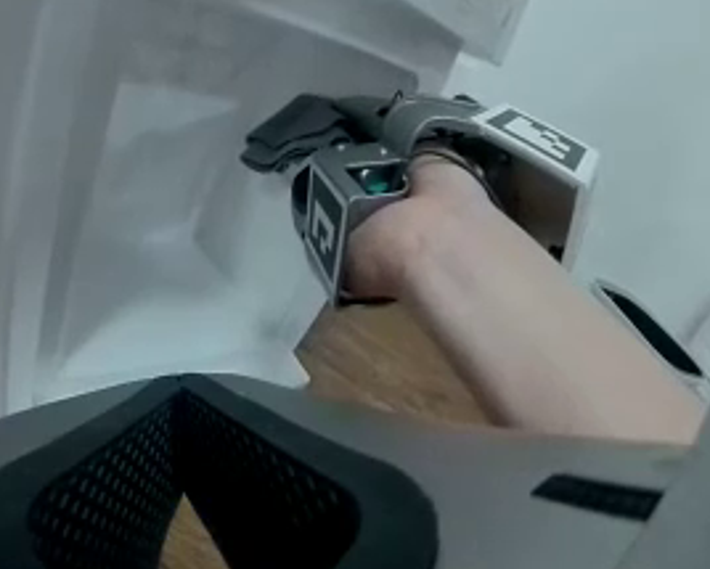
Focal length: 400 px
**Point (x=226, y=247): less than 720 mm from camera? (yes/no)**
Yes.

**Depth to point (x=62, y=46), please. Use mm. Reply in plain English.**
The z-distance from the camera to point (x=62, y=46) is 90 mm.

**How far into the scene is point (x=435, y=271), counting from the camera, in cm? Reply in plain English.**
In this image, the depth of point (x=435, y=271) is roughly 17.9 cm.

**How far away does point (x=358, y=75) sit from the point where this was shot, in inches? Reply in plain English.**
The distance from the camera to point (x=358, y=75) is 12.3 in.

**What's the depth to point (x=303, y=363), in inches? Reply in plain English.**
Looking through the camera, point (x=303, y=363) is about 21.2 in away.

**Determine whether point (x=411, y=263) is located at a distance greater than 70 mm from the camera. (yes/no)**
Yes.

